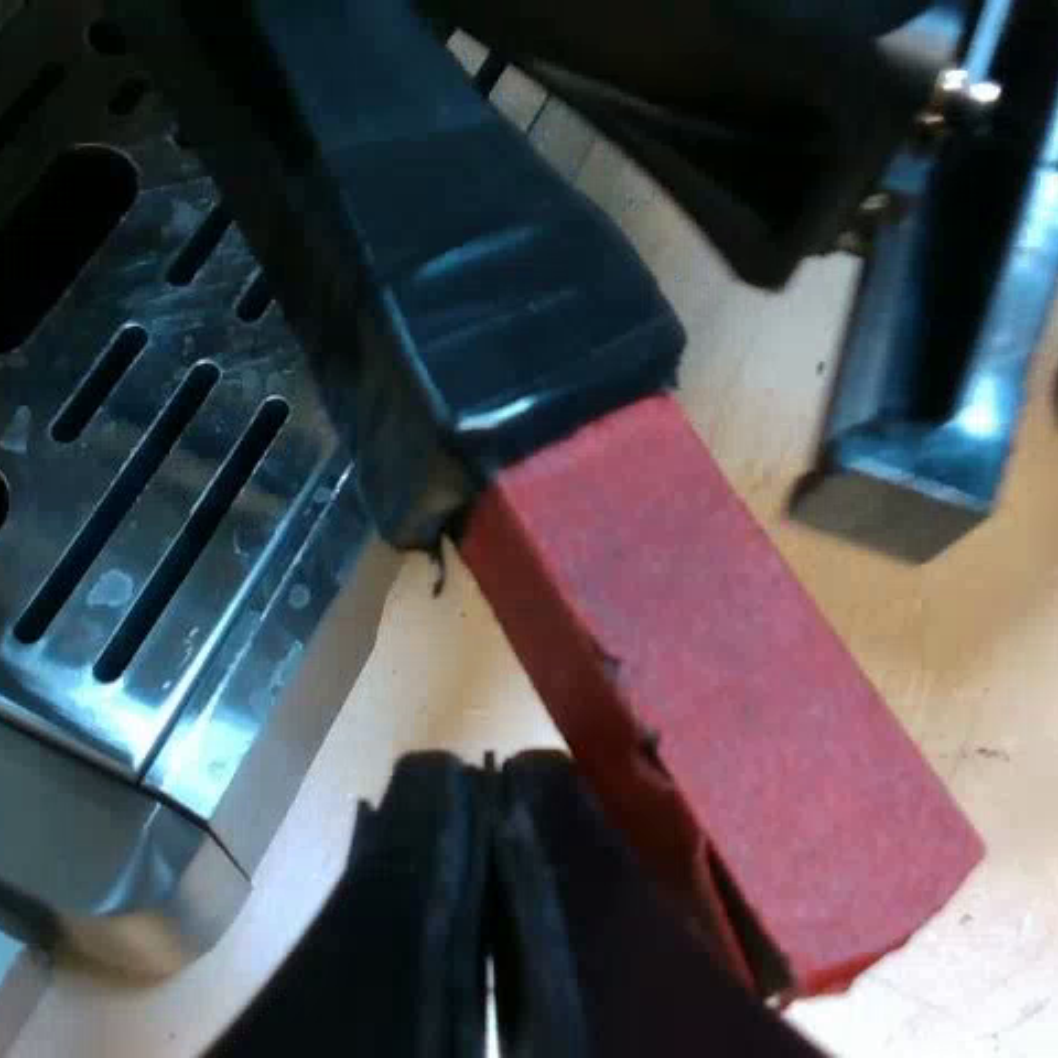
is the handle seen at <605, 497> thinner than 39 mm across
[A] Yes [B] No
[A]
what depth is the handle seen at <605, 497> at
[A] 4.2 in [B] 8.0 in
[A]
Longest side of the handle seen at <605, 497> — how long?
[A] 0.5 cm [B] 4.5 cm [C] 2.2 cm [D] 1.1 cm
[B]
